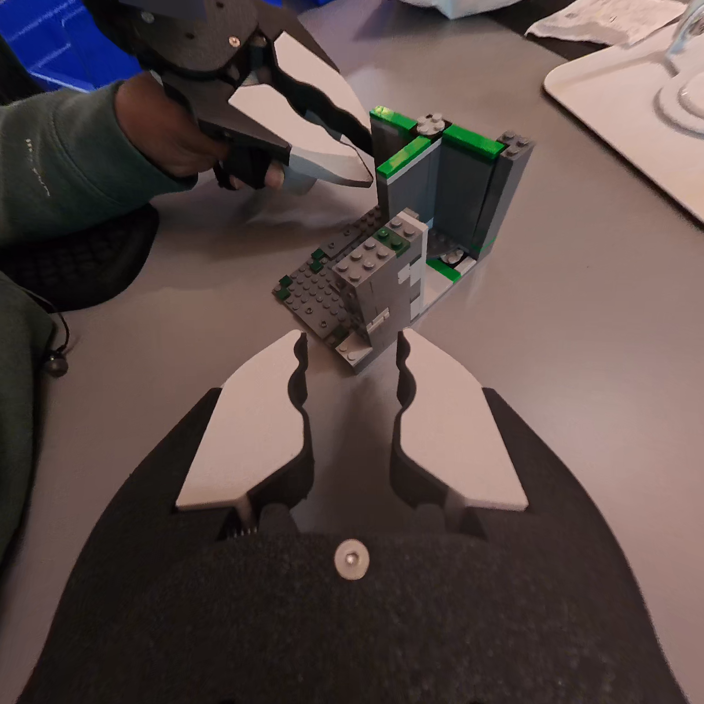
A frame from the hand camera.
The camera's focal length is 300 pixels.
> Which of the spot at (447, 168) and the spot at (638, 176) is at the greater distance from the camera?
spot at (638, 176)
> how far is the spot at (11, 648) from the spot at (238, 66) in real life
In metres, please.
0.350
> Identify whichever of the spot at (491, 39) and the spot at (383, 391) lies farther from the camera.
spot at (491, 39)
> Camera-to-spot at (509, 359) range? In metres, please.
0.176
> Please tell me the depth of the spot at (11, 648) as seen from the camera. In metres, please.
0.159
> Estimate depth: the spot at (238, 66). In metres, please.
0.177
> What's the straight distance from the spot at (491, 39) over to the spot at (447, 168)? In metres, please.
0.287
